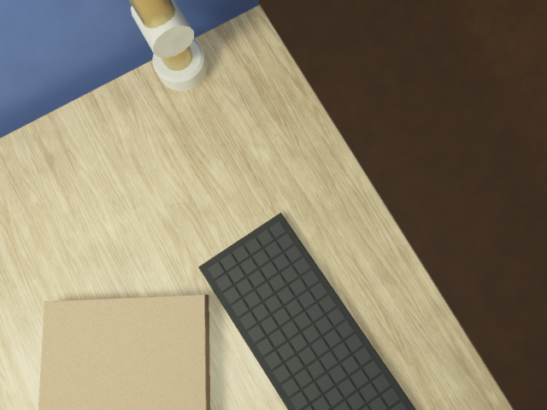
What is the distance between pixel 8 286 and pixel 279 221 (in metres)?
0.371

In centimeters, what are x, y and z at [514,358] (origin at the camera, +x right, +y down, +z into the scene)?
(64.6, 41.0, 129.3)

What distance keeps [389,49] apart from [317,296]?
1.106 metres

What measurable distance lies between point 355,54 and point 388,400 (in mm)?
1154

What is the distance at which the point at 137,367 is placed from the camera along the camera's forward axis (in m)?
0.586

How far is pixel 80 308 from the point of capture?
0.603 meters

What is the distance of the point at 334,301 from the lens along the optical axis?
614 millimetres

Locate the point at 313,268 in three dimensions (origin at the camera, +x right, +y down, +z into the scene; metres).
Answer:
(0.051, 0.082, 0.623)

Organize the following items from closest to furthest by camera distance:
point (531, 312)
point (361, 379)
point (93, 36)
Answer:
1. point (361, 379)
2. point (93, 36)
3. point (531, 312)

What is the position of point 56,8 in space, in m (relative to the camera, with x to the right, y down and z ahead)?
(-0.256, -0.232, 0.570)

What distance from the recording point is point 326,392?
0.591 metres

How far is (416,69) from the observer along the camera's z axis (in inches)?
58.11

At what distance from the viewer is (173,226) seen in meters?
0.655

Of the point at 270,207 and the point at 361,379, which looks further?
the point at 270,207

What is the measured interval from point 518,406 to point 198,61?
47.31 inches

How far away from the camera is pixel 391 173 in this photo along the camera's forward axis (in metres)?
1.410

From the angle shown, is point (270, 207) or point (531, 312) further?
point (531, 312)

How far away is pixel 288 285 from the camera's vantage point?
0.620m

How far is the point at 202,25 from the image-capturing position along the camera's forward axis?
29.26 inches

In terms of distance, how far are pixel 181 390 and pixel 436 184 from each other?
3.427 ft

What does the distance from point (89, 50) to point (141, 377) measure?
0.439m

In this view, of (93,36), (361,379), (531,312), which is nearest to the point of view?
(361,379)
